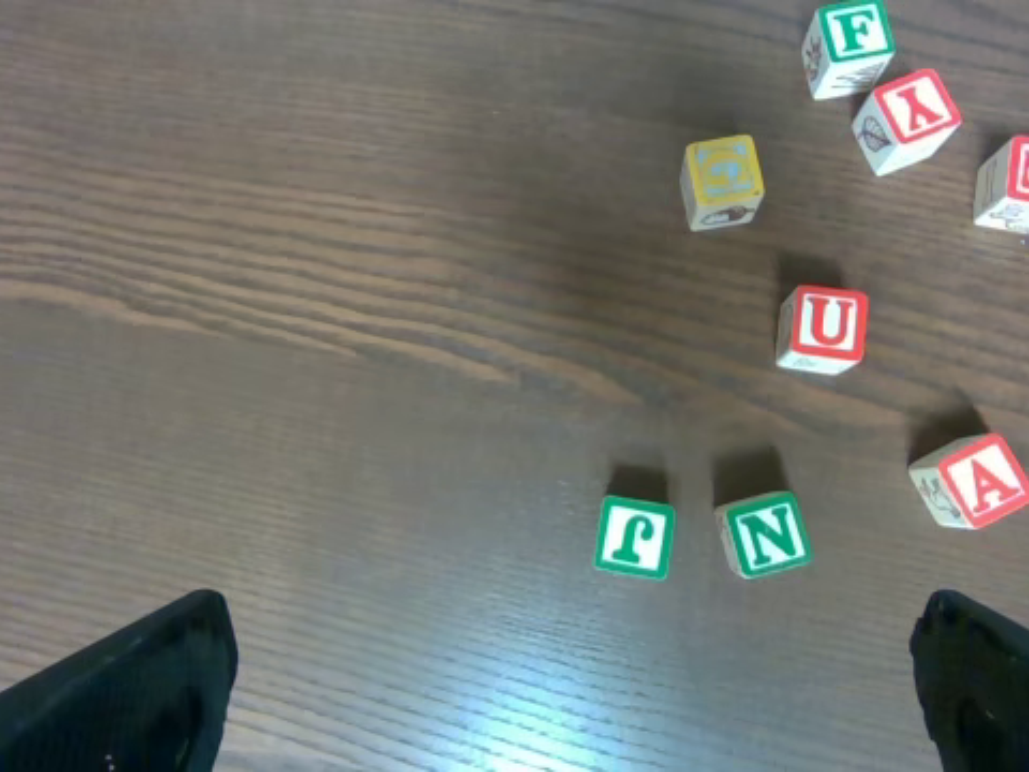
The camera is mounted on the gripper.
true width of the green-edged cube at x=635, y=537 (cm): 3.1
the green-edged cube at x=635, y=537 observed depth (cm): 28.7
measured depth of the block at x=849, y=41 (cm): 31.8
